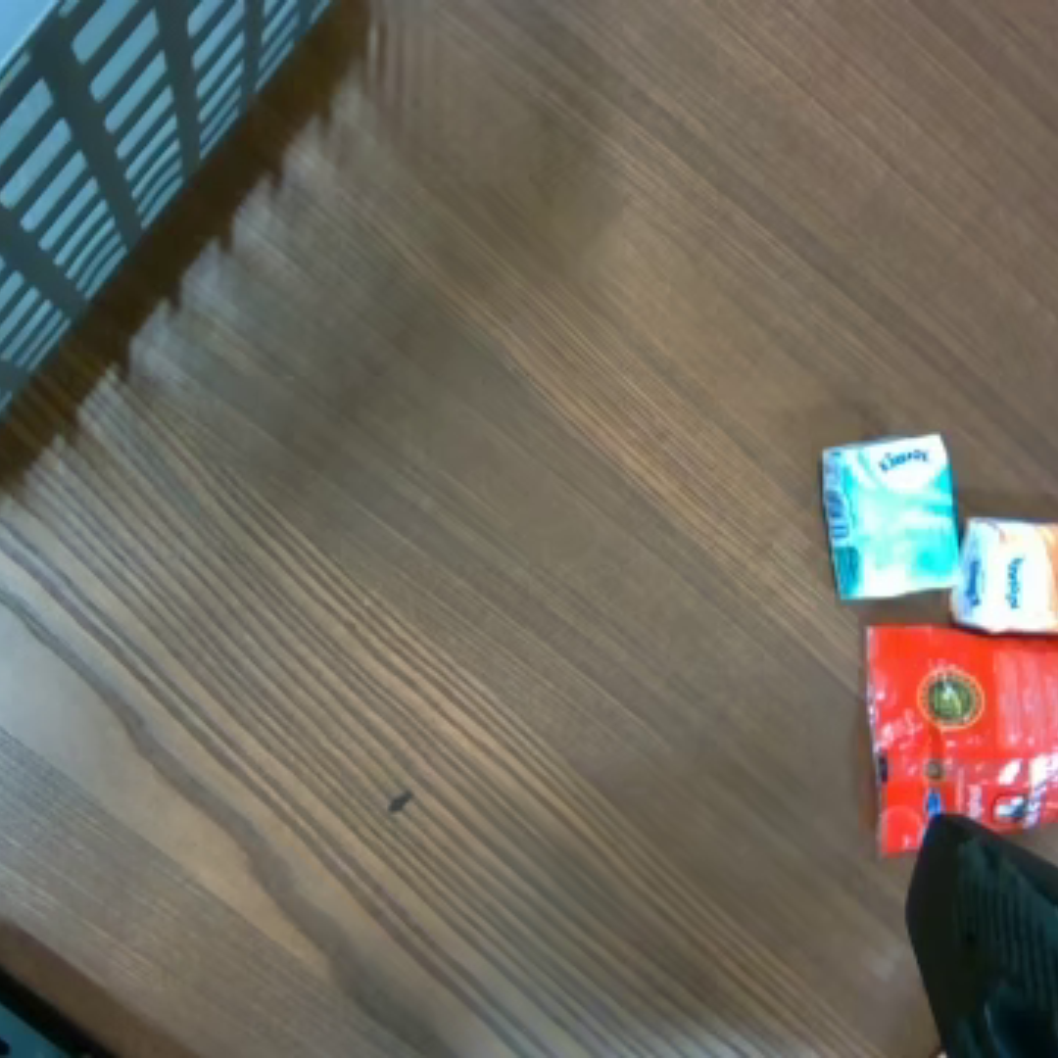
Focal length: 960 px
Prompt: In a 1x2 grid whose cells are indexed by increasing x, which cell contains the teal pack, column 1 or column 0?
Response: column 1

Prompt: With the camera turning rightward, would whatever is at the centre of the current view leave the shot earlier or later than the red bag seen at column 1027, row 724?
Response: earlier

